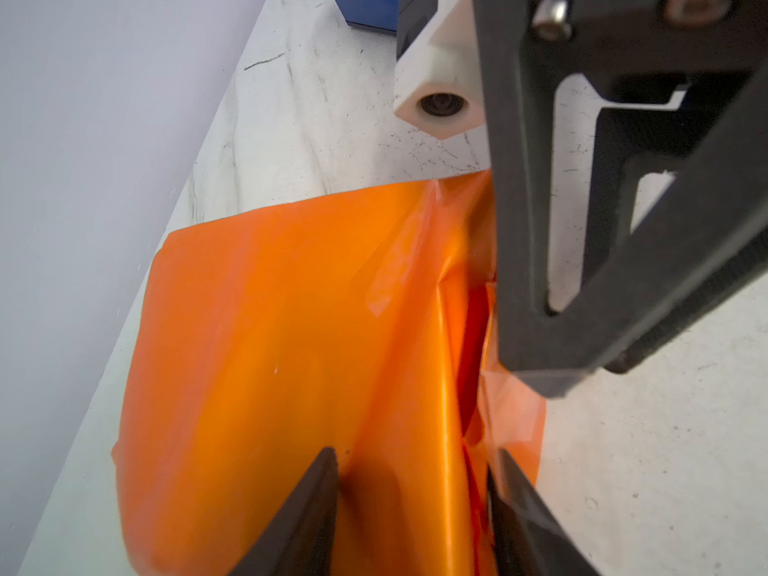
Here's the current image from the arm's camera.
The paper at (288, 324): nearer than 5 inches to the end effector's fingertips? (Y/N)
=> Y
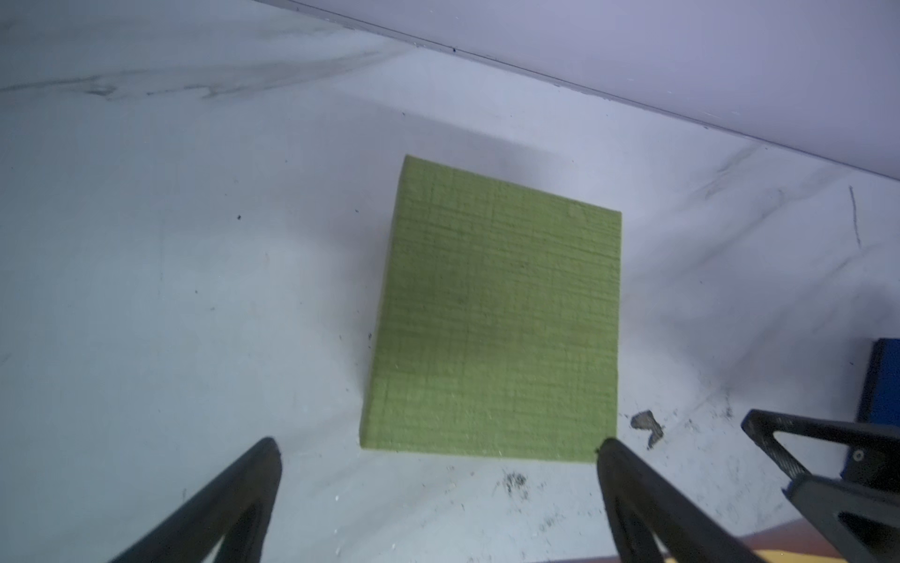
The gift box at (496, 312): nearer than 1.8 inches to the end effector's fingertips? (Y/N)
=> N
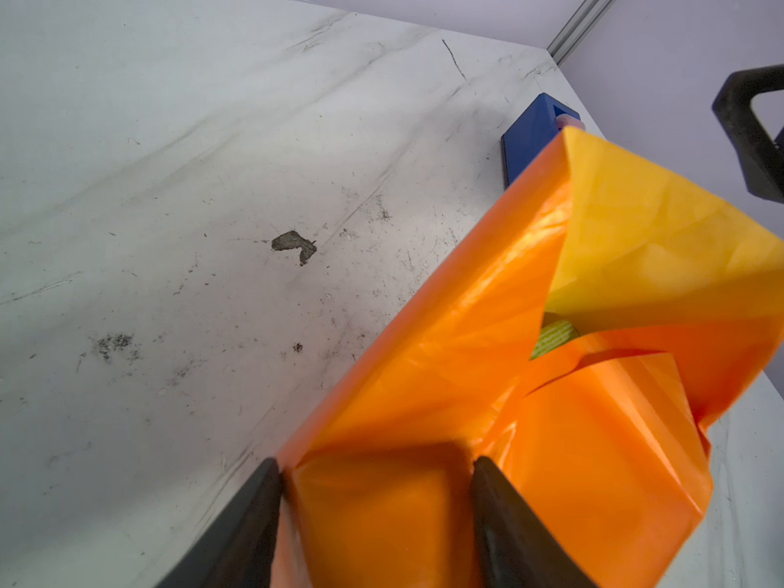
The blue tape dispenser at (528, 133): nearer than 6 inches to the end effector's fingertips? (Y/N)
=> N
